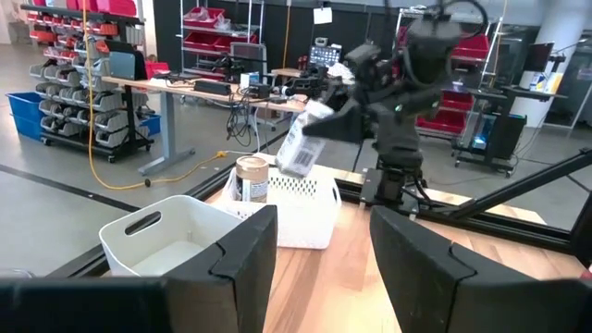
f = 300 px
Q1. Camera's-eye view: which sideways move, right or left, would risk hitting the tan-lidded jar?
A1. left

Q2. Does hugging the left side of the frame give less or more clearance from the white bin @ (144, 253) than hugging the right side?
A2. less

